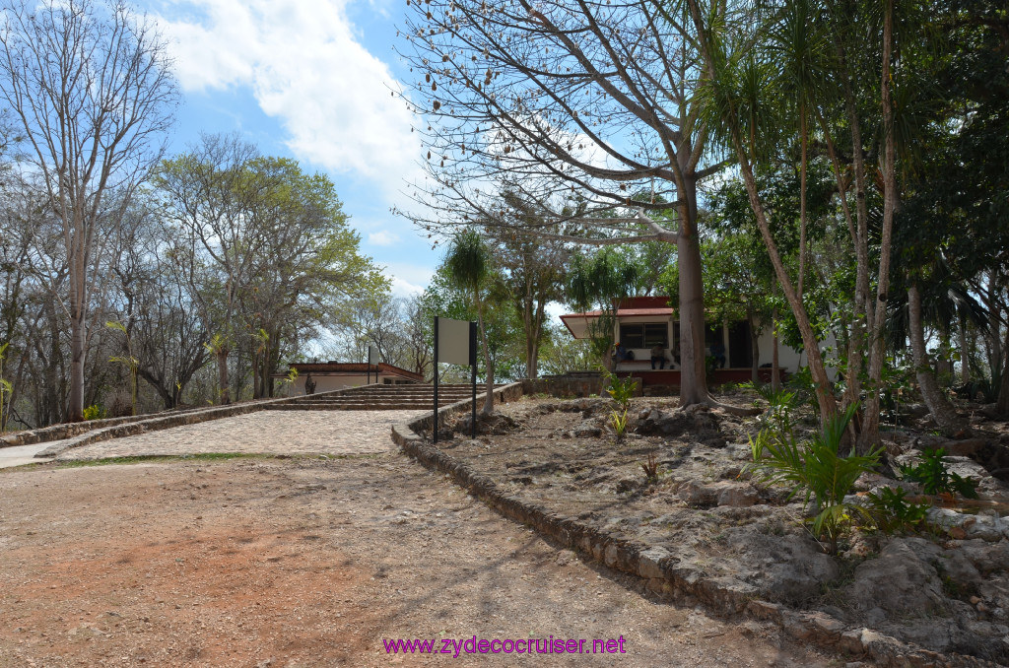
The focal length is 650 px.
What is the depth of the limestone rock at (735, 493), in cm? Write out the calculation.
Edge pixels: (716, 499), (760, 499)
Physical span ≈ 30.3 cm
Span in pixels = 760 − 716 = 44 px
Distance from the camera = focal length × physical span / span in pixels = 650 × 30.3 / 44 = 447.6 cm
